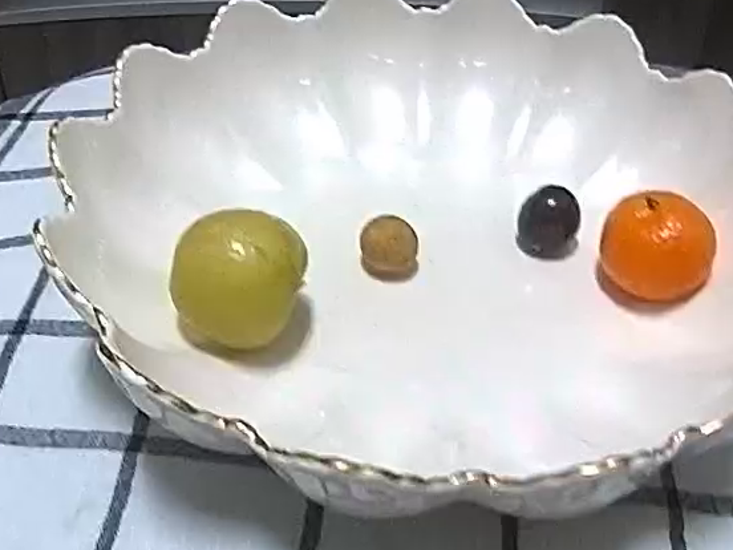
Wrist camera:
From the camera's view, which side of the mandarin seen at (659, 245) faces away from the green fruit seen at (238, 276), left or right, so a sideways reach there won't hit the green fruit seen at (238, 276)?
right
For the shortest reach from an image edge to the mandarin seen at (659, 245), should the arm enter from the left or right edge?
right
Moving the dark grape seen at (550, 219) only sideways to close the gap with the small brown fruit seen at (388, 245), does it go left or right?
left
